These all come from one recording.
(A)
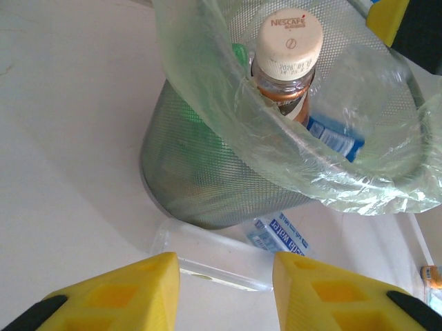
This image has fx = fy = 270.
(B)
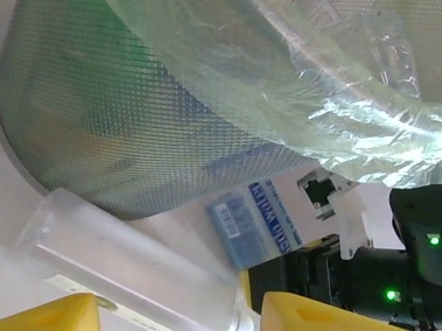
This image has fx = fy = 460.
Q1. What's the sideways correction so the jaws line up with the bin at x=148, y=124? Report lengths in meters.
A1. It comes to 0.014 m to the left.

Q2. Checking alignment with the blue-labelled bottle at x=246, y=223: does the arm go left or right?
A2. Should be right.

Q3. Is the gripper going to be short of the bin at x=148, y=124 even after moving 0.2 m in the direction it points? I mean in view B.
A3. no

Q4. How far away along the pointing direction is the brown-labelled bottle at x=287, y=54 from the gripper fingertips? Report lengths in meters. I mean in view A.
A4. Around 0.069 m forward.

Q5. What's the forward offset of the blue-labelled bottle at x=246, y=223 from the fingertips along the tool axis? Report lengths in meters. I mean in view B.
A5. It's 0.275 m.

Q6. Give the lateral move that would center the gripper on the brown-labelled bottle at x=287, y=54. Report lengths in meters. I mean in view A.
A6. Approximately 0.029 m to the right.

